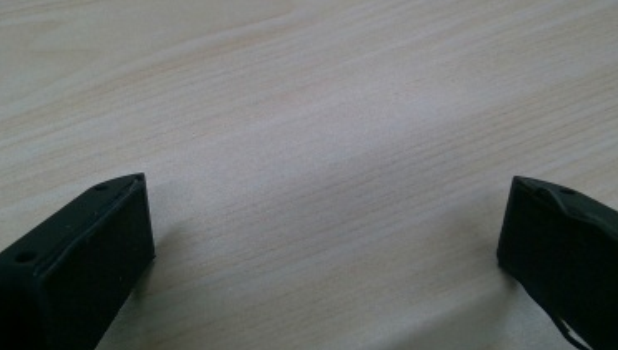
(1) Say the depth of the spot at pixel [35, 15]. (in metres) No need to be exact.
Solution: 0.14
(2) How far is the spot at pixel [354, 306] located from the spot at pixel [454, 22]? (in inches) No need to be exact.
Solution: 4
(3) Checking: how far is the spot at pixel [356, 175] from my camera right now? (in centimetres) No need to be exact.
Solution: 11
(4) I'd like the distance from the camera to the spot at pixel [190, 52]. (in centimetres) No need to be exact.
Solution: 13
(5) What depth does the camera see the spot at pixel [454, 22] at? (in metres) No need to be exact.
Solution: 0.14
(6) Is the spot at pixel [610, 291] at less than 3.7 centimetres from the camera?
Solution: Nope
